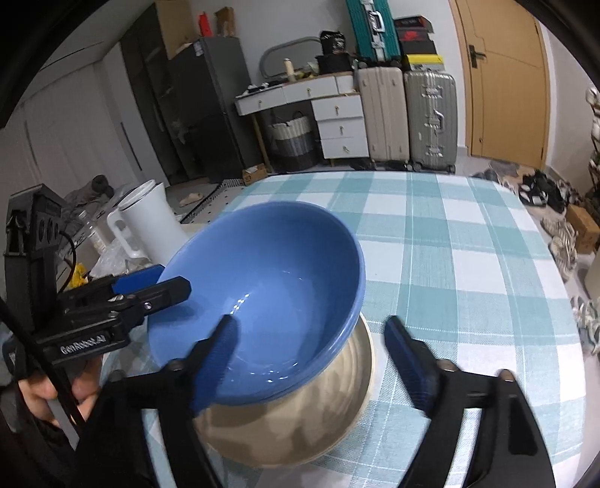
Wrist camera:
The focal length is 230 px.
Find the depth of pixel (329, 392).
Approximately 195 millimeters.
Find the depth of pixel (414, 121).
Approximately 1348 millimeters.
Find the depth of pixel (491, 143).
Approximately 1551 millimeters.
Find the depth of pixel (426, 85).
Approximately 1103 millimeters.
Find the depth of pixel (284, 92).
Approximately 1491 millimeters.
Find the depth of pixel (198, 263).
Approximately 211 millimeters.
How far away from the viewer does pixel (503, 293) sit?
Approximately 232 millimeters.
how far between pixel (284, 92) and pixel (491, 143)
Approximately 2046 millimeters.
